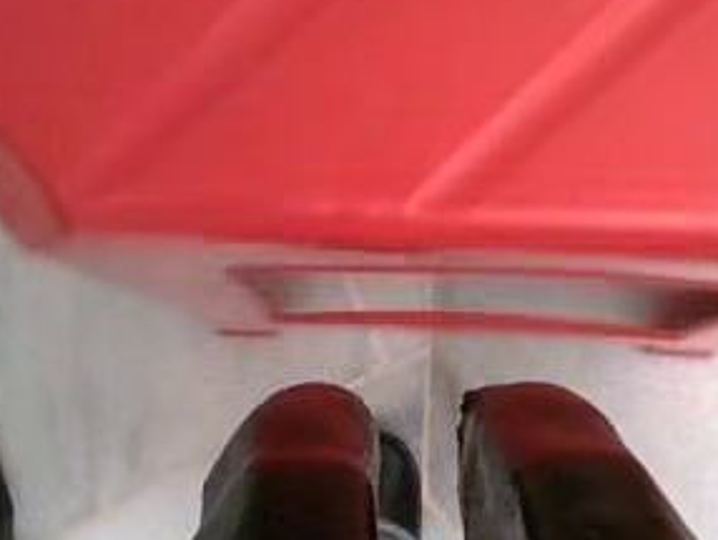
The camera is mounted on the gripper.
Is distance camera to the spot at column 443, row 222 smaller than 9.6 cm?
No
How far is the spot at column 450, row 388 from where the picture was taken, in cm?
Roughly 61.6 cm
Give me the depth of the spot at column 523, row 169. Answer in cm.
Roughly 19.4 cm
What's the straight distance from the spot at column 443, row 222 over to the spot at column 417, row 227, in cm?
Roughly 0.5 cm
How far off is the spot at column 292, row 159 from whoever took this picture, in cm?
Roughly 19.6 cm
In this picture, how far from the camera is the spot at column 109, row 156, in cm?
Roughly 19.9 cm
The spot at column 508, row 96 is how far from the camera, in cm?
Roughly 19.3 cm
